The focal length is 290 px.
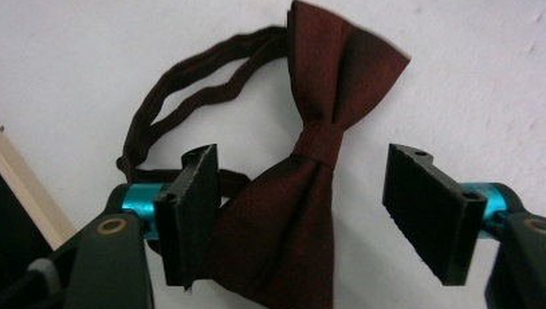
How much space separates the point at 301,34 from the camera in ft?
0.35

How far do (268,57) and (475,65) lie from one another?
0.10 m

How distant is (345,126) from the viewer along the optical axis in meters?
0.10

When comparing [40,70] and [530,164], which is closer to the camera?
[530,164]

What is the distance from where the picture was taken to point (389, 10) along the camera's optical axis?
0.496ft

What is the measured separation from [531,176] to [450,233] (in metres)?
0.08

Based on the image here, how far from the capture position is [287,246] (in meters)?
0.09

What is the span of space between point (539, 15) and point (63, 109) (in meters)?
0.24

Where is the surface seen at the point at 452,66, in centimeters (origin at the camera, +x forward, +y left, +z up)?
(13.7, -8.5, 4.2)

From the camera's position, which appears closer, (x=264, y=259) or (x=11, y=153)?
(x=264, y=259)

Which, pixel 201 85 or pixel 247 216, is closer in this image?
pixel 247 216

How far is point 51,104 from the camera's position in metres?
0.15

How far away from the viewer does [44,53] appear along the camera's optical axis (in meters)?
0.17

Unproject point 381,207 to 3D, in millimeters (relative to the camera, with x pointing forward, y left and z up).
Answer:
(121, -45, -22)

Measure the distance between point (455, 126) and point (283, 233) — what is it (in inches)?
3.60

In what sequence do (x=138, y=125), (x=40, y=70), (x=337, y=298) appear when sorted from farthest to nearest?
(x=40, y=70) → (x=138, y=125) → (x=337, y=298)

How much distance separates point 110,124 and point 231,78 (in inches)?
2.59

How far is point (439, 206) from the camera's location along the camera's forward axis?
0.232 ft

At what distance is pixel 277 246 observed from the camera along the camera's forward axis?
0.310 feet

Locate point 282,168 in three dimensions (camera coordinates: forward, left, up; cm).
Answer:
(9.9, -0.3, -0.5)

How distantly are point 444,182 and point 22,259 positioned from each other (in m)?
0.15

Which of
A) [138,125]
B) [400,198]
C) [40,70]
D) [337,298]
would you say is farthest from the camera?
[40,70]

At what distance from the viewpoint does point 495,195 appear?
0.07 m
